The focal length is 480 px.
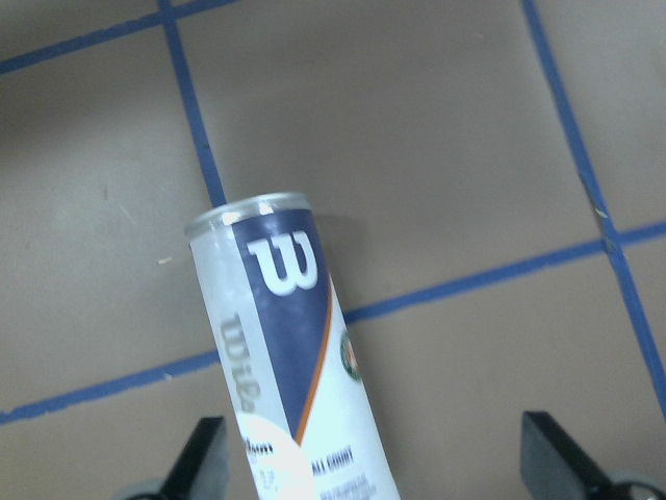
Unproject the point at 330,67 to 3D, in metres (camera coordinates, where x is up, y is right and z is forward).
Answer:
(0.128, -0.003, 0.335)

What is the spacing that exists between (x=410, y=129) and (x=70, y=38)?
251 millimetres

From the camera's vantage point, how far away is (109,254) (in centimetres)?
32.9

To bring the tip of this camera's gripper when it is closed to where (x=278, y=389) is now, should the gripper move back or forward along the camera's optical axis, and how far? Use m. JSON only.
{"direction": "forward", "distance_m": 0.086}

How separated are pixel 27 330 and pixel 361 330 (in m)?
0.226

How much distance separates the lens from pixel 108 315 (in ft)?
1.067

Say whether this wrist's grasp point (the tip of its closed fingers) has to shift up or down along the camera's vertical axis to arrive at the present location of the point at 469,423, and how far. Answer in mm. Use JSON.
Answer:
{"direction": "down", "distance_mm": 53}

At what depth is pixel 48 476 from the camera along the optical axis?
0.318 metres

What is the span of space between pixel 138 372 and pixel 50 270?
0.093m

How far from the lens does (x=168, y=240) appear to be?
32.8cm

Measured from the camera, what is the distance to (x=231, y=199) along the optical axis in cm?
32.9

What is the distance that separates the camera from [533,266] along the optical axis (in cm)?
31.9

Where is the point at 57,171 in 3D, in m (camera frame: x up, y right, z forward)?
(0.056, -0.192, 0.335)

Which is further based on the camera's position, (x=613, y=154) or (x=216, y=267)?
(x=613, y=154)

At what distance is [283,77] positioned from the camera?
335 mm

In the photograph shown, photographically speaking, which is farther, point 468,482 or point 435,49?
point 435,49

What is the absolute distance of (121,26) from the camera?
342 mm

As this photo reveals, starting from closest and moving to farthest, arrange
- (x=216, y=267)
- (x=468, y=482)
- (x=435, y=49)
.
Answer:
(x=216, y=267), (x=468, y=482), (x=435, y=49)

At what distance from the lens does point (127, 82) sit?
0.339m

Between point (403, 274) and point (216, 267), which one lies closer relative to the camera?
point (216, 267)

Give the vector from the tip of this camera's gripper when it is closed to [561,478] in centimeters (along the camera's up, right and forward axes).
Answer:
(0.2, 4.4, -4.2)

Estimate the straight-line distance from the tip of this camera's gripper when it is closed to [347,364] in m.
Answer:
0.100

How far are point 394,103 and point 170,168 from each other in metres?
0.161

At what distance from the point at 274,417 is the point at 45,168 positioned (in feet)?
0.786

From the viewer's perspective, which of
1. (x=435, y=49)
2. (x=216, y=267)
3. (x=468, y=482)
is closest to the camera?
(x=216, y=267)

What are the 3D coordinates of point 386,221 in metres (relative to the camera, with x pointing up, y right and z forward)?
(0.021, 0.035, 0.324)

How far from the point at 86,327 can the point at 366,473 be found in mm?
209
